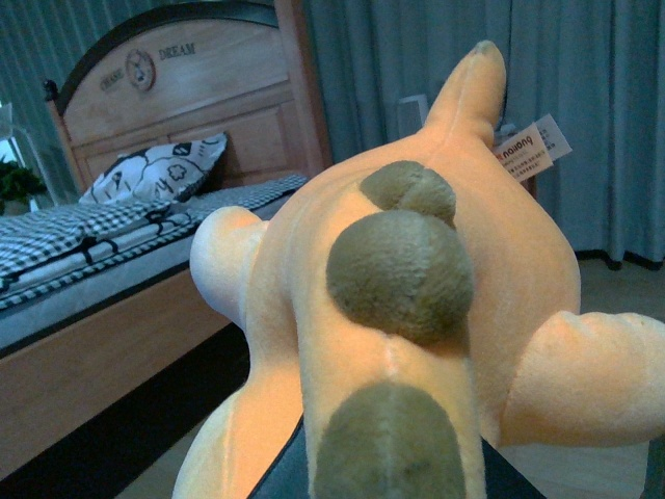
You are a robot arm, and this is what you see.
**Question:** Depth estimate for the surface at <390, 278>, please. Give it in m. Format: JSON
**Answer:** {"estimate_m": 0.061}

**Question:** Where in the image do you see the toy, and how far from the camera (in m)? Format: JSON
**Answer:** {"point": [416, 269], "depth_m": 0.061}

**Question:** The surface at <473, 106> is how far from the camera in m? Format: JSON
**Answer:** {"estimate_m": 0.177}

